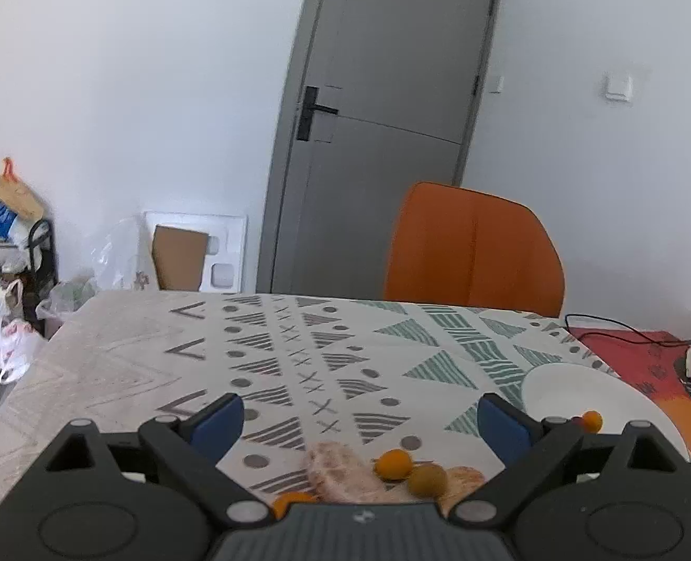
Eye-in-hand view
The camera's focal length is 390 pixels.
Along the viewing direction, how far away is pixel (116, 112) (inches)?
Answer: Looks like 51.3in.
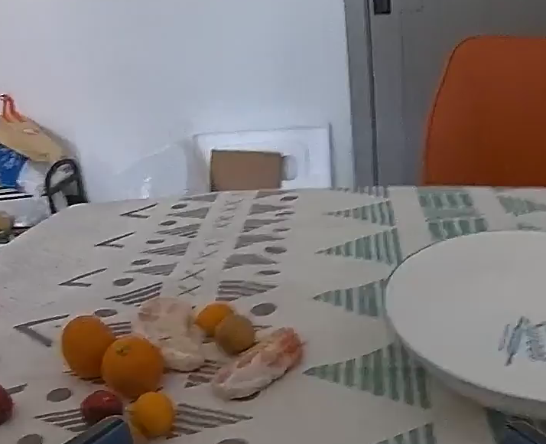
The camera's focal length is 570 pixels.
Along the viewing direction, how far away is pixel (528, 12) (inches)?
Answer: Looks like 61.1in.
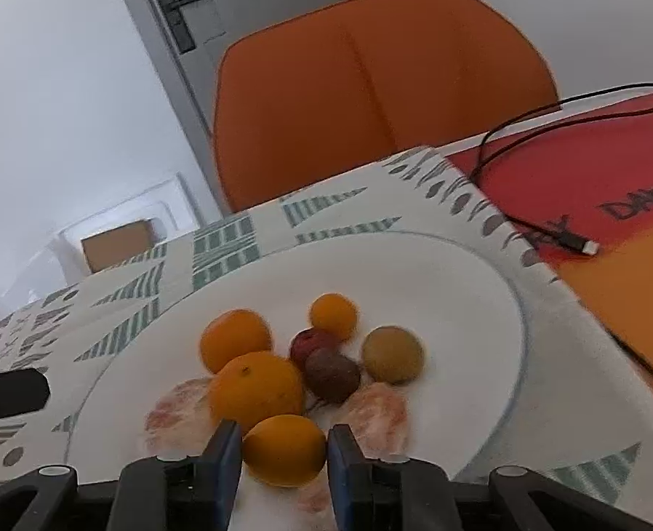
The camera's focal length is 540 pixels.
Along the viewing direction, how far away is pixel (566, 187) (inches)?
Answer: Looks like 14.3in.
